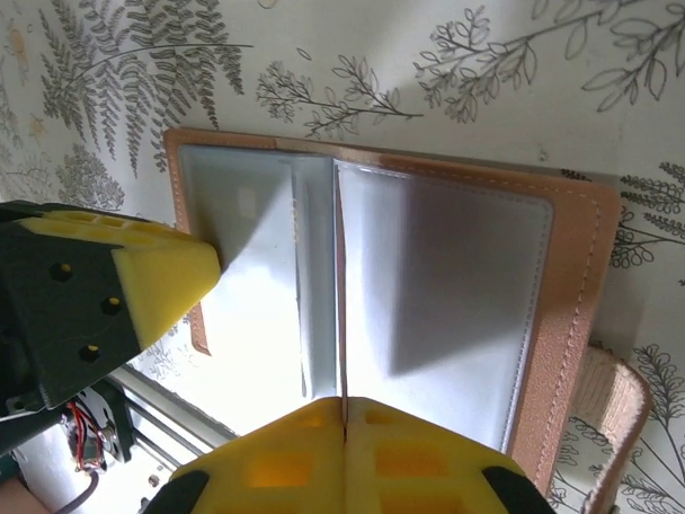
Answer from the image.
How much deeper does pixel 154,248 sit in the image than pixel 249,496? approx. 8.7 cm
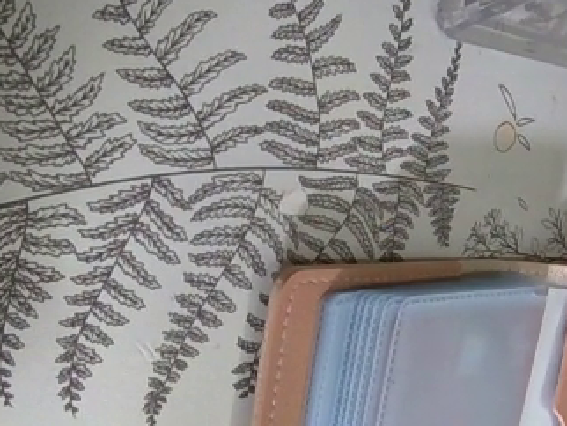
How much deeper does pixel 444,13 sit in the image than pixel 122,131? approx. 4.0 cm
